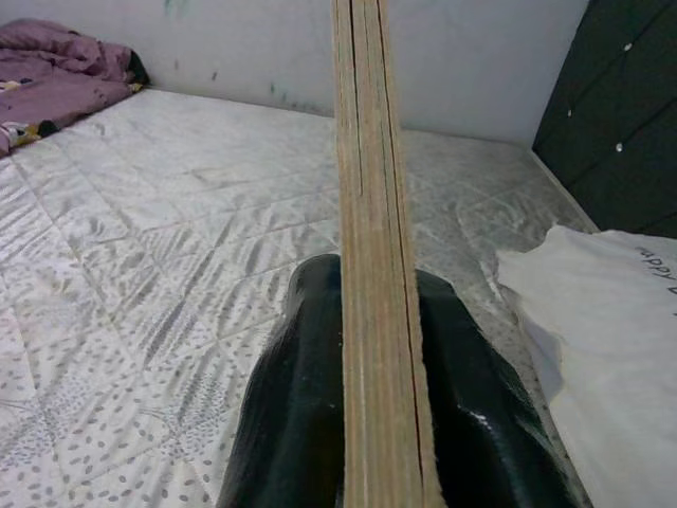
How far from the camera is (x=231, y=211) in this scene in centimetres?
82.1

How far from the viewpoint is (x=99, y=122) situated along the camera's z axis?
3.605ft

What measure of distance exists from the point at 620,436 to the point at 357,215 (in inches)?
18.33

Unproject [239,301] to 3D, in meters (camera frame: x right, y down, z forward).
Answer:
(-0.144, 0.071, 0.624)

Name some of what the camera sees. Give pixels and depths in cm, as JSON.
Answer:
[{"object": "pink blanket", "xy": [53, 95], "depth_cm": 111.7}]

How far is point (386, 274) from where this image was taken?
6.7 cm

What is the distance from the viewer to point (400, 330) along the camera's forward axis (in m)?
0.064

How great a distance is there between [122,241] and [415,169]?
0.703 meters

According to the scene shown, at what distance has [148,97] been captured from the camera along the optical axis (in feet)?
4.251

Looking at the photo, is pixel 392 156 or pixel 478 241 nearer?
pixel 392 156

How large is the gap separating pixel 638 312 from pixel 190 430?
51.5 centimetres

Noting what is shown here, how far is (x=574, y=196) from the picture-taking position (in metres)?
1.063

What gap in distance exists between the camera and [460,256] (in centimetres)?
79.9

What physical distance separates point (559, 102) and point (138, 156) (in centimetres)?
111.8

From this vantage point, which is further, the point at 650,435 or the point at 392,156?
the point at 650,435

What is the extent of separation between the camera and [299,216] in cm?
83.9

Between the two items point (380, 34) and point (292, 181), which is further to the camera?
point (292, 181)

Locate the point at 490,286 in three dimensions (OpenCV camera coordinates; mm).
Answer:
(260, 58, 738)
